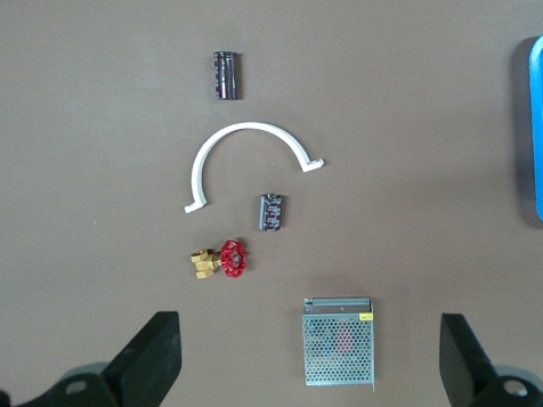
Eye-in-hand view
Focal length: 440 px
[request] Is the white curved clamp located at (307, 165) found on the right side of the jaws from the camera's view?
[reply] No
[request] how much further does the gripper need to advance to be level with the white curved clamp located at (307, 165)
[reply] 0.434 m
